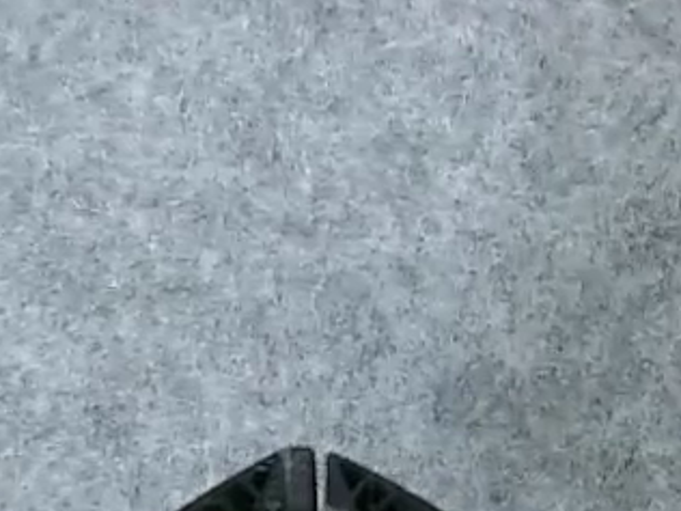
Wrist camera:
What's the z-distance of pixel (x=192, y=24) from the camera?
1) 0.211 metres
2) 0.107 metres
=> 1
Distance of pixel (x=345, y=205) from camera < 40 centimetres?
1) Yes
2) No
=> 1
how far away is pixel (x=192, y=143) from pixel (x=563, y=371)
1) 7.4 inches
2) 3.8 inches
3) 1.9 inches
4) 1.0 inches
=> 2
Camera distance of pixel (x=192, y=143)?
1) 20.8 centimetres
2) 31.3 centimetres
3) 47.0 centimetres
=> 1
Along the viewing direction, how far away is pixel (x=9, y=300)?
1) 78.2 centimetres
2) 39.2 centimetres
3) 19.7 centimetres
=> 3
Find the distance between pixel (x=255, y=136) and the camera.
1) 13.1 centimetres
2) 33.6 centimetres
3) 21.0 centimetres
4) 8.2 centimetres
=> 3
